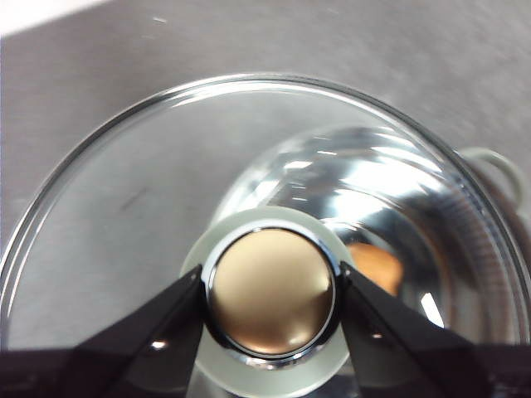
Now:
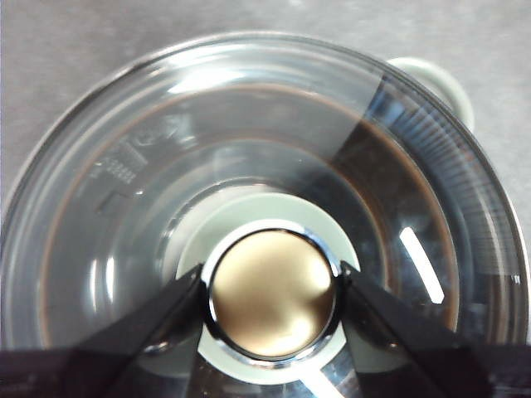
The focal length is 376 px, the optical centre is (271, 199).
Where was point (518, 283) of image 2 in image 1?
out of view
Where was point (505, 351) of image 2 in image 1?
on the gripper
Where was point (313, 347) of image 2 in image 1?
moved
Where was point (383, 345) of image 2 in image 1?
on the gripper
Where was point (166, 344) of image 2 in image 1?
on the gripper
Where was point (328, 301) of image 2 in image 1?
on the gripper
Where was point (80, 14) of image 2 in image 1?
hidden
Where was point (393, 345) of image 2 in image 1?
on the gripper
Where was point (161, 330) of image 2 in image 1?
on the gripper
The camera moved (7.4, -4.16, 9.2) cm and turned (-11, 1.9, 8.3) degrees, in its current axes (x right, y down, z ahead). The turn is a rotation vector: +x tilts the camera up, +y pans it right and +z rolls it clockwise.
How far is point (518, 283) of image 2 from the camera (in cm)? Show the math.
In image 1: out of view, so can't triangulate
Estimated depth ≈ 15.3 cm
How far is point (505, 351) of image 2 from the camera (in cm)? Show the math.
In image 1: it moves with the camera, so can't triangulate
Estimated depth ≈ 5.6 cm
